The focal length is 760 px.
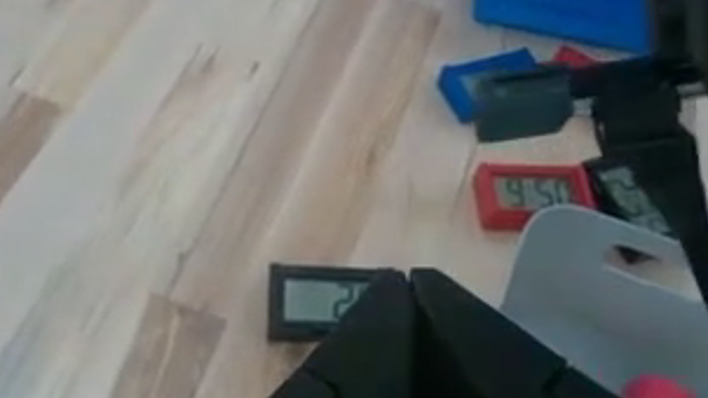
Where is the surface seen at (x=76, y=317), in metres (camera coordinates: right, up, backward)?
(-0.131, -0.056, -0.359)

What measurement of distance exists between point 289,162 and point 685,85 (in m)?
0.228

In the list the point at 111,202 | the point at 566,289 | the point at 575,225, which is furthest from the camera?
the point at 111,202

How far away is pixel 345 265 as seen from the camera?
0.396 metres

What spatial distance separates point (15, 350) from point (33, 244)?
55mm

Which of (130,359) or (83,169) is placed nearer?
(130,359)

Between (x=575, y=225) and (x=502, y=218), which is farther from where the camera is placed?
(x=502, y=218)

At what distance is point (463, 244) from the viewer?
0.415m

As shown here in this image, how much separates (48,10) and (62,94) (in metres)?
0.071

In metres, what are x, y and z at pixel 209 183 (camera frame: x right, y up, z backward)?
(-0.078, 0.008, -0.411)

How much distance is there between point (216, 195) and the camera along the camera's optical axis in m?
0.408

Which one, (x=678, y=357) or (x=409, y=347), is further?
(x=678, y=357)

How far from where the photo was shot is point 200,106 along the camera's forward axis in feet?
1.442

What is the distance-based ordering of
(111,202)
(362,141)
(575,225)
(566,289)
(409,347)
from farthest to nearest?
1. (362,141)
2. (111,202)
3. (566,289)
4. (575,225)
5. (409,347)

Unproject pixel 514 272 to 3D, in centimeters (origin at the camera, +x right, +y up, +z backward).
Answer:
(7.6, -3.5, -36.4)

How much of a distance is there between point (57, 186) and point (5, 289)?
6.2 cm

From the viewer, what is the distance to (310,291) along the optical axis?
1.223ft

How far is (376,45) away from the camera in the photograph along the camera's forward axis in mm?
490

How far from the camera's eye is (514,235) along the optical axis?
1.391 ft

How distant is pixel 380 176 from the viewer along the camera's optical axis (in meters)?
0.432

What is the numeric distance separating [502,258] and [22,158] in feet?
0.865

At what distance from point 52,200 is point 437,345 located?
0.350 meters

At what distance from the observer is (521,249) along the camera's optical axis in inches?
13.42
